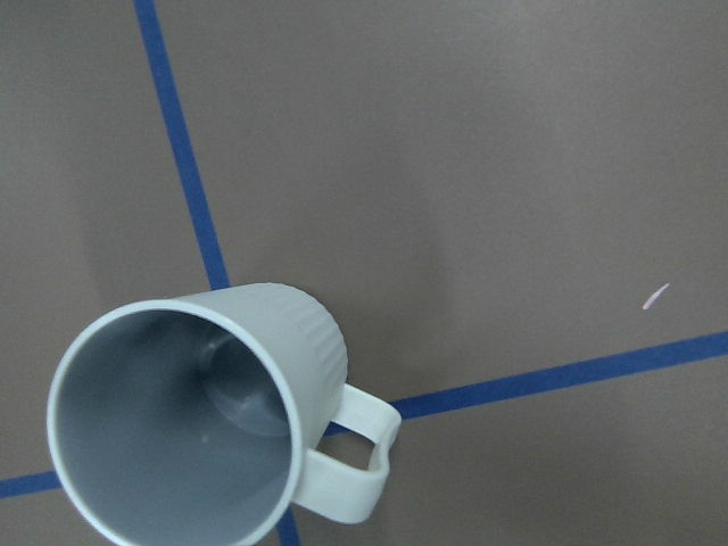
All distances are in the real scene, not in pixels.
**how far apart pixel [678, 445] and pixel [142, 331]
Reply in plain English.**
Close to 9.1 inches.

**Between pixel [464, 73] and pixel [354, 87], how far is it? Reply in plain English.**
Roughly 2.0 inches in a straight line.

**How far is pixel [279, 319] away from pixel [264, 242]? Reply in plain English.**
Around 2.9 inches.

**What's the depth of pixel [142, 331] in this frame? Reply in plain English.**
About 7.8 inches from the camera.

